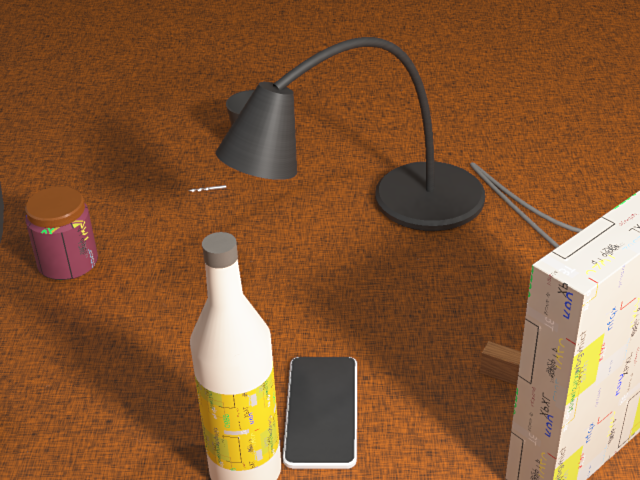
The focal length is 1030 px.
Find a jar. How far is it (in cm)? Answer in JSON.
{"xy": [61, 233], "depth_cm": 128.4}
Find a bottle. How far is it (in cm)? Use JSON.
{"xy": [234, 373], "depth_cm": 94.6}
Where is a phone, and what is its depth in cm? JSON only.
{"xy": [321, 413], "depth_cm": 113.0}
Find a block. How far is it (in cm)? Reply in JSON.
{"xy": [500, 362], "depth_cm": 115.5}
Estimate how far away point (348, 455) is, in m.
1.082
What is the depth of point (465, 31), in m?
1.851
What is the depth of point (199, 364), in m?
0.955
